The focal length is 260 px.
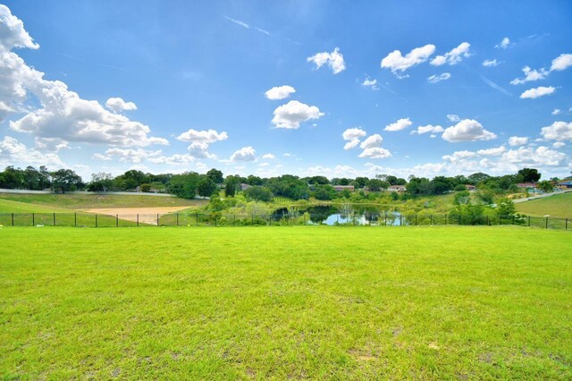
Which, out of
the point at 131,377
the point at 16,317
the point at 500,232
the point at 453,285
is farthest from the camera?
the point at 500,232

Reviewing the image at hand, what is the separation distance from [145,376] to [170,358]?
342 mm

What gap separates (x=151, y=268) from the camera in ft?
24.0

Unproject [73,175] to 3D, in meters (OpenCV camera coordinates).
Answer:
(-57.92, -4.02, 69.94)

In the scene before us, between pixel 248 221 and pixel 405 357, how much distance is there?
29.7 meters

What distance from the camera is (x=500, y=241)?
41.1ft

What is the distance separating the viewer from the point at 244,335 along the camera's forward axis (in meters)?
3.94

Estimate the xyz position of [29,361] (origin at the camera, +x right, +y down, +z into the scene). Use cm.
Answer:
(-336, 224, 335)

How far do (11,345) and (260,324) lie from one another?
3.56 m

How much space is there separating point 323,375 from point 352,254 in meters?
6.33

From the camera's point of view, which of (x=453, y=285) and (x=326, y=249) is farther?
(x=326, y=249)

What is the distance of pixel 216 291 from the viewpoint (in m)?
5.65

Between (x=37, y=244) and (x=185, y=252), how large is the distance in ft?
21.2

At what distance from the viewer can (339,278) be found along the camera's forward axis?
654cm

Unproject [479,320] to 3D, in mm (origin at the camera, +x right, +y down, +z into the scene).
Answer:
(3374, 2267, 4469)

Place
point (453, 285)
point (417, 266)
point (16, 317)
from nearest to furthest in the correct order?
point (16, 317), point (453, 285), point (417, 266)

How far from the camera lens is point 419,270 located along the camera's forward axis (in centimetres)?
730

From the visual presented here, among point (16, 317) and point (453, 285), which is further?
point (453, 285)

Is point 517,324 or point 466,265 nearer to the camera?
point 517,324

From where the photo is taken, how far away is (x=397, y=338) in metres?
3.93

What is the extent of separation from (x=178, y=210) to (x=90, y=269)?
51.8m

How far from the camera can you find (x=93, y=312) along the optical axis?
4629 mm

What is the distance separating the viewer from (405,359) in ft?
11.3
